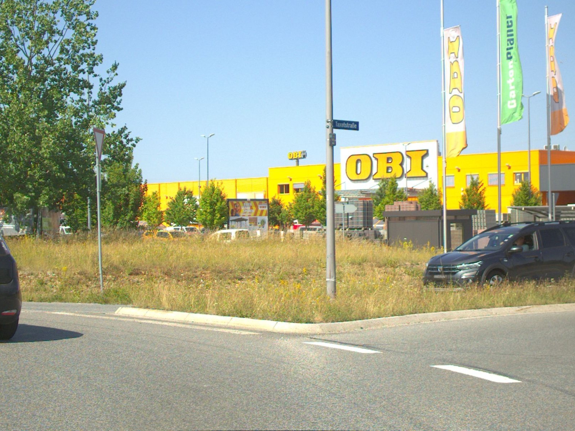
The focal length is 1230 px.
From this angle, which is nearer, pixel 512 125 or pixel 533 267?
pixel 533 267

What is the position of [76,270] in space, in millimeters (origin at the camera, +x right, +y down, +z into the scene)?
(-5020, 1318, 29272)

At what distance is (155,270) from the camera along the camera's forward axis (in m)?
30.0

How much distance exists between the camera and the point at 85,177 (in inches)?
1707

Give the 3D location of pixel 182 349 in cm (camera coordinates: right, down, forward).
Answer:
(-118, 149, 1376)

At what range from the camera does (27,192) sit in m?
40.1

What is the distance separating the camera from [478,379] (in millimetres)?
11154

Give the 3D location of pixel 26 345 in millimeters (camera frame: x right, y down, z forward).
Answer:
(-3001, 1490, 14125)

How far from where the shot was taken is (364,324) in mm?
17476

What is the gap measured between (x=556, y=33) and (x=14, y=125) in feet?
65.8

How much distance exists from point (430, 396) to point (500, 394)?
0.61m

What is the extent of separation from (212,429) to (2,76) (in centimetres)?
3517

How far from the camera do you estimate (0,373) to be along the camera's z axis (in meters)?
11.3

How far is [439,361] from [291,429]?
14.8ft

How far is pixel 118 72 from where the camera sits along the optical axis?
144 feet

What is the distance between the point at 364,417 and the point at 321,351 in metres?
4.57

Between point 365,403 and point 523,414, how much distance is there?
4.05ft

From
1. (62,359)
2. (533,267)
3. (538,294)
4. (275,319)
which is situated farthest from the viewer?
(533,267)

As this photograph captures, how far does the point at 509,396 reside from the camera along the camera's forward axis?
1010 centimetres

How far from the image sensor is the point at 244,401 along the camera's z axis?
9687 mm

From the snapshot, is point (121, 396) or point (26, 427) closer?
point (26, 427)

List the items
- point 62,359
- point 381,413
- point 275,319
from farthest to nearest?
1. point 275,319
2. point 62,359
3. point 381,413
